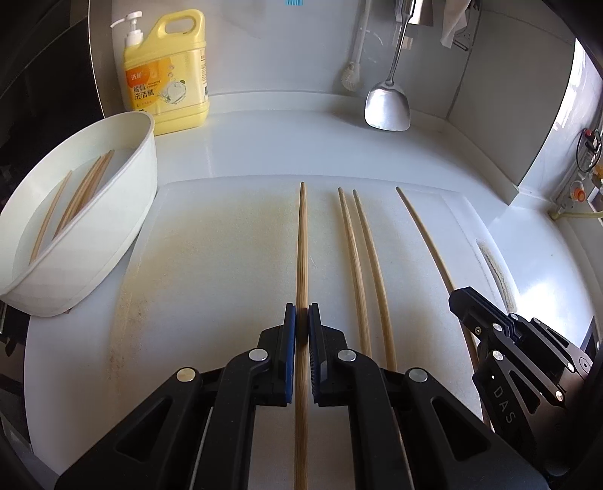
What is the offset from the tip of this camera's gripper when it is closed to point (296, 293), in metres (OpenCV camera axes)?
(-0.004, -0.006, 0.027)

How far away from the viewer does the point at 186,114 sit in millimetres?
296

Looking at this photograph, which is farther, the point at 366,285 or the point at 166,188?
the point at 166,188

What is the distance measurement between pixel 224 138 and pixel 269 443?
356mm

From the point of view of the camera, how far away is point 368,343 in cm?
13.7

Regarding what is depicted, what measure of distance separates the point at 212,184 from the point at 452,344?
0.869 feet

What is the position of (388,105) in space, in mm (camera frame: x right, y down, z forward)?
(156, -263, 332)

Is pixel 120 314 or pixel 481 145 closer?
pixel 120 314

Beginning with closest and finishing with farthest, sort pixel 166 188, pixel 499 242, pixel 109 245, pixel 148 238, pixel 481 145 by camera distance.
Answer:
pixel 109 245 < pixel 148 238 < pixel 166 188 < pixel 499 242 < pixel 481 145

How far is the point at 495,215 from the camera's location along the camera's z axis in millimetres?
272

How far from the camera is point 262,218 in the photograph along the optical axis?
19.5 centimetres

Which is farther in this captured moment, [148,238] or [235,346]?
[148,238]

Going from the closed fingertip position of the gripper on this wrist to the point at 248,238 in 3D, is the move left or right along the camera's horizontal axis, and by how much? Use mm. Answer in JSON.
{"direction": "left", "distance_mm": 43}

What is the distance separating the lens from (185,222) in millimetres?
187

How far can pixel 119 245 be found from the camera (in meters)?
0.15

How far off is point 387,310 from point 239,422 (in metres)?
0.13

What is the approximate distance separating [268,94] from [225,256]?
356 mm

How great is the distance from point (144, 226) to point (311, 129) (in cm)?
28.3

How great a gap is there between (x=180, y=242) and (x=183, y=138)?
0.23 m

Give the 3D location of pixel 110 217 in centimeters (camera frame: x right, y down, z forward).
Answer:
(-14.4, -2.6, 12.8)

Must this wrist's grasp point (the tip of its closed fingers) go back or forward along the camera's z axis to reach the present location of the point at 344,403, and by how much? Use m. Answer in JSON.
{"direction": "back", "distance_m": 0.066}

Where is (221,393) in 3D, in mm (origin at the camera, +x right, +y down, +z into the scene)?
(-24, 42, 56)

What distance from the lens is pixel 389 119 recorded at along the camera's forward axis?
0.35 meters

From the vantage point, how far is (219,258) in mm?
168

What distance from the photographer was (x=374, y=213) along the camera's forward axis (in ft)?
0.70

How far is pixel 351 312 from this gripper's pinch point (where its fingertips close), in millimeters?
41

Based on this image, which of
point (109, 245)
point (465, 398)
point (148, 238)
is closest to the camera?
point (465, 398)
